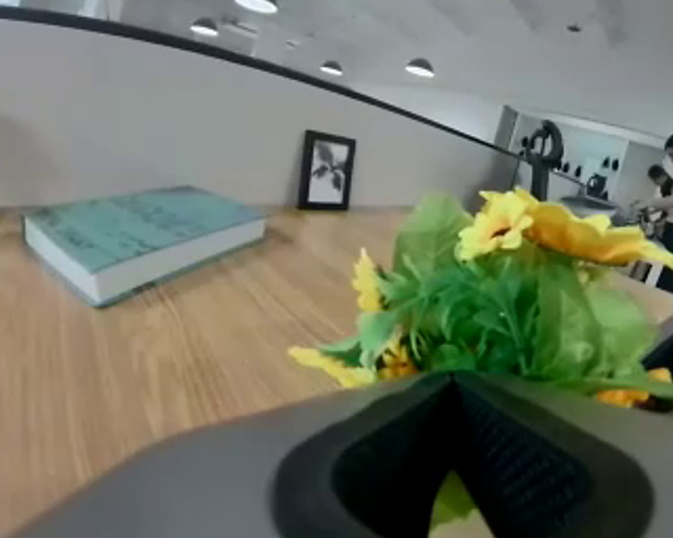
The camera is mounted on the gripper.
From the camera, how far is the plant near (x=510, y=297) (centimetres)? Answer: 11
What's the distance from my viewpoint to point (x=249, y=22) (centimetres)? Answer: 497
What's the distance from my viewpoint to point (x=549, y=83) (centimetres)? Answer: 377
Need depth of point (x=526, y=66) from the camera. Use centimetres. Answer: 391
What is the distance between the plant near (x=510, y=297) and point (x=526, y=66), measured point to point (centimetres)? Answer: 588
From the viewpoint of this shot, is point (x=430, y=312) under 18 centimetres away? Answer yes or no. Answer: yes
